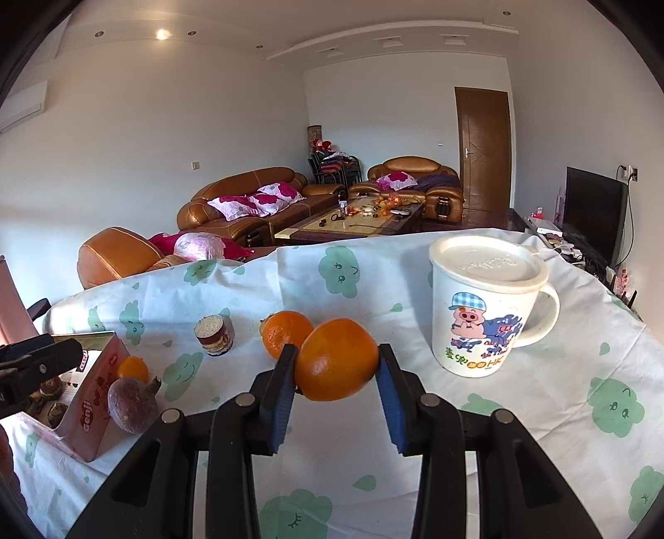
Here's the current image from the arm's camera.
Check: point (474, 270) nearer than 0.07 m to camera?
No
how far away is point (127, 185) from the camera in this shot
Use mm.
~1682 mm
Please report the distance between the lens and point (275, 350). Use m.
~0.211 m
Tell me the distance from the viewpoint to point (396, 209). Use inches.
~76.0 in
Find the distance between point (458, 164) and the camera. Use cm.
~340.5 cm
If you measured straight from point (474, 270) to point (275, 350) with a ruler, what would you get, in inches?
~6.8 in
